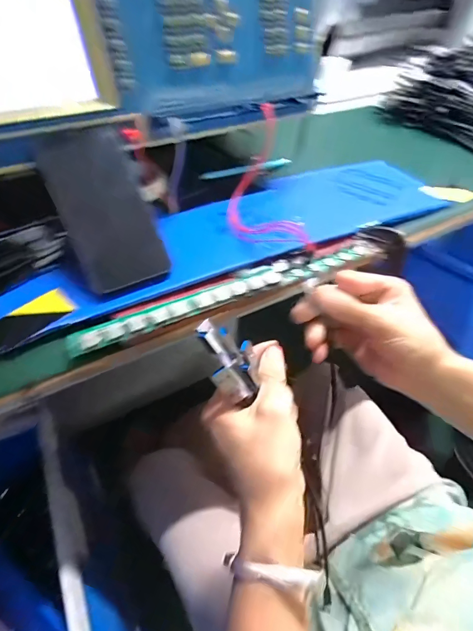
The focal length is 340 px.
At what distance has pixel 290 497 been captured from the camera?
20.6cm

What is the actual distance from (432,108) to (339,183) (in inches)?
13.04

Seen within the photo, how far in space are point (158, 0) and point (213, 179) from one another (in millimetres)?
185

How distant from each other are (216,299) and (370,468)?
33.0 cm

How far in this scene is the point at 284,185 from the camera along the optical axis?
469 mm

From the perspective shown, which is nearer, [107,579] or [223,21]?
[223,21]

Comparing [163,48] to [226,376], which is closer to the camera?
[226,376]

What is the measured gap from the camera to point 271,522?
0.649 ft

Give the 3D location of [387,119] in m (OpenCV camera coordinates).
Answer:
(0.301, -0.390, 0.680)

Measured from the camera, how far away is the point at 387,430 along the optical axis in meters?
0.492

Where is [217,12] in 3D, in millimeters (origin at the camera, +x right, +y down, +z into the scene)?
(-19, -303, 341)

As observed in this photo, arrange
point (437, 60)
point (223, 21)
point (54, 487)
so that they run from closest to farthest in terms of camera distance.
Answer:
point (223, 21) → point (54, 487) → point (437, 60)

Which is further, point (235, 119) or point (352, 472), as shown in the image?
point (352, 472)

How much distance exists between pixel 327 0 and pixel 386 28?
18.8cm

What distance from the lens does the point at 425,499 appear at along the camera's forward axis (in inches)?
15.94

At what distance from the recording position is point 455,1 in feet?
3.202

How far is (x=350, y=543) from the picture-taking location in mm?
368

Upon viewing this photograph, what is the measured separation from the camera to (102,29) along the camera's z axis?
0.311 meters

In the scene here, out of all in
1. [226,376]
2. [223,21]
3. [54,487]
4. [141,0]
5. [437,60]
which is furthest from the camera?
[437,60]

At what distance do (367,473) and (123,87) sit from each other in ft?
1.749

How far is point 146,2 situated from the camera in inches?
12.50

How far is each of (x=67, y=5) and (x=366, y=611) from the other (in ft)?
1.919

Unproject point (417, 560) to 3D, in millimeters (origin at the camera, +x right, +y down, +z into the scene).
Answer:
(153, 208, 290)
